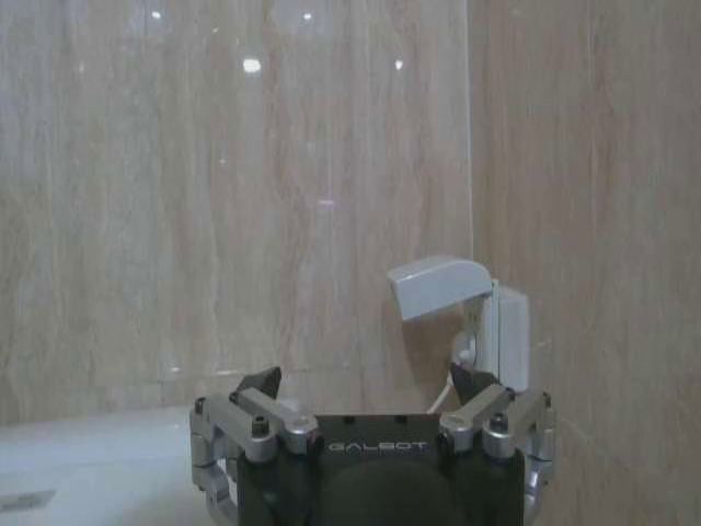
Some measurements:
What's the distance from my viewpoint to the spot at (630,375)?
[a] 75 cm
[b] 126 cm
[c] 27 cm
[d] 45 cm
c
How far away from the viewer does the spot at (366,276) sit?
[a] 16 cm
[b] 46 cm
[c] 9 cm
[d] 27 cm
b
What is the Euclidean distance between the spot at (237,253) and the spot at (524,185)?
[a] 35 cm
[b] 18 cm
a
